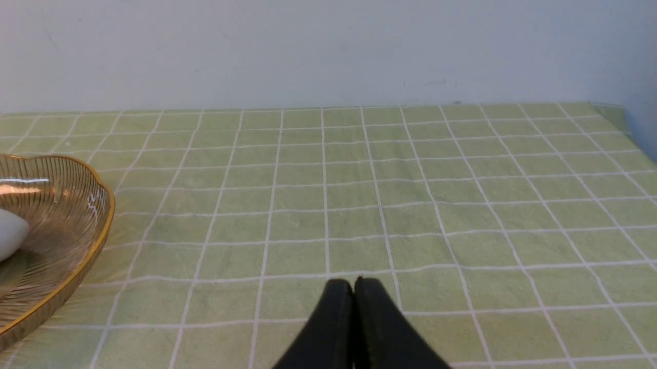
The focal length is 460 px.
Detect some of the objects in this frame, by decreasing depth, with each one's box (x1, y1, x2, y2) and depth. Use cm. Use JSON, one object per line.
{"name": "brown wicker basket", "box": [0, 155, 115, 351], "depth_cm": 40.0}
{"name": "white round object", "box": [0, 209, 29, 261], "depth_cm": 34.7}

